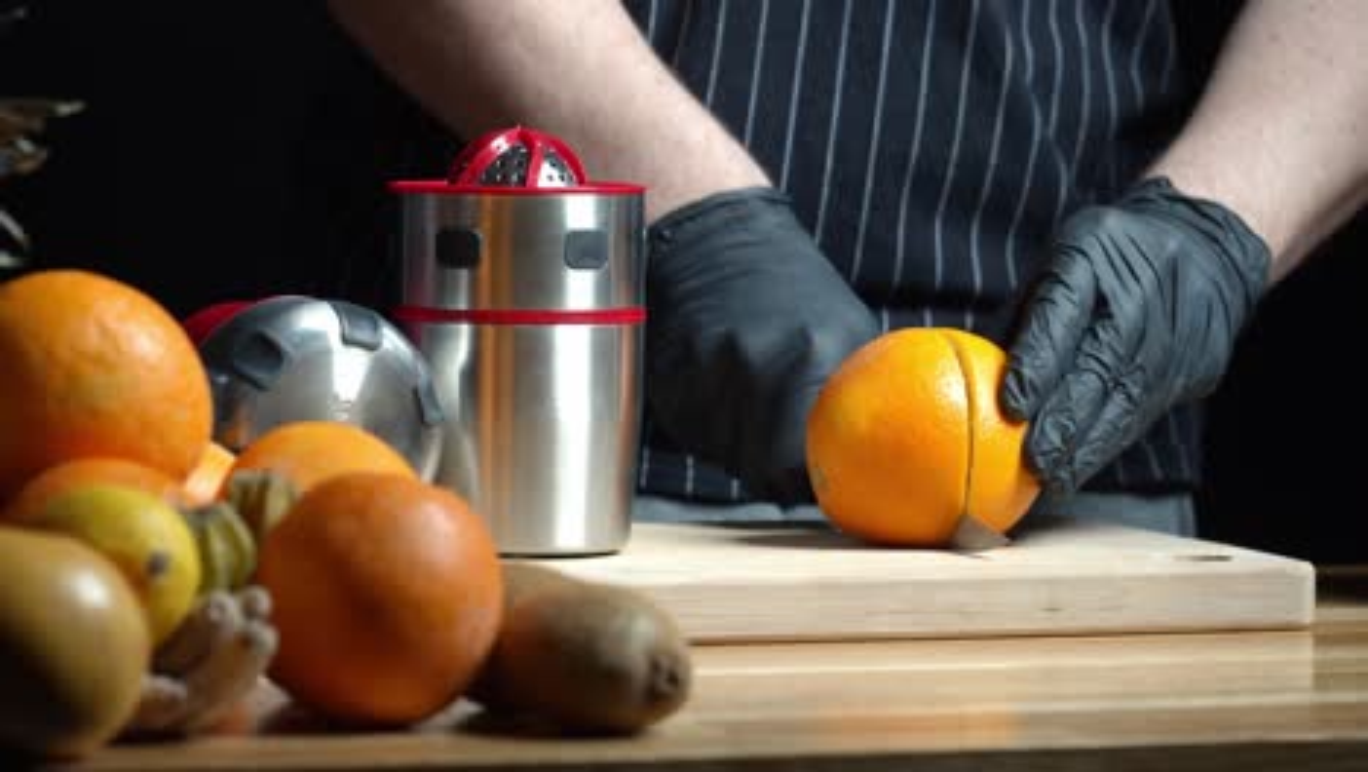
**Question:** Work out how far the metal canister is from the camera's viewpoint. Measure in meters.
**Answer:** 1.42 meters

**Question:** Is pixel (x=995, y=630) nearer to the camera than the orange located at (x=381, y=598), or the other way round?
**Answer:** The orange located at (x=381, y=598)

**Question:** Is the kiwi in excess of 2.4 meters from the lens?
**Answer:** No

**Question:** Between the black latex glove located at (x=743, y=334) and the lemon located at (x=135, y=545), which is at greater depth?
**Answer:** The black latex glove

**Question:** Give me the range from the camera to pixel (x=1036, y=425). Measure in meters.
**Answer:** 1.52 meters

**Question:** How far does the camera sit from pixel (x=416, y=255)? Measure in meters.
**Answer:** 1.43 meters

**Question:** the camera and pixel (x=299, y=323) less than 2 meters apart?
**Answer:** Yes

